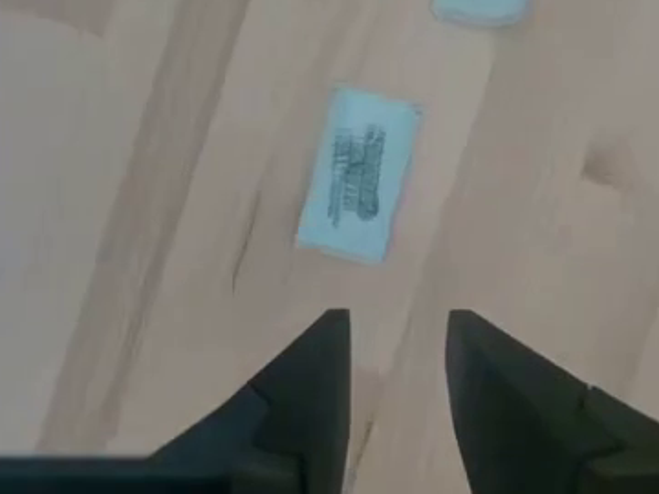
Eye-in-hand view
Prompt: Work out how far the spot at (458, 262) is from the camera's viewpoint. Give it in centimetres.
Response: about 22.2 cm

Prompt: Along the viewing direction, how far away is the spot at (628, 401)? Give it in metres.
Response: about 0.228 m

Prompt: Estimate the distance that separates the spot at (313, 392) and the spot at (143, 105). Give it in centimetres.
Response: about 17.0 cm

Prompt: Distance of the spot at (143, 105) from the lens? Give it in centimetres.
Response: about 21.3 cm

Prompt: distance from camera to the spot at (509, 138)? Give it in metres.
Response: about 0.220 m

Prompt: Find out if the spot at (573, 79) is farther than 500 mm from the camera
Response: no

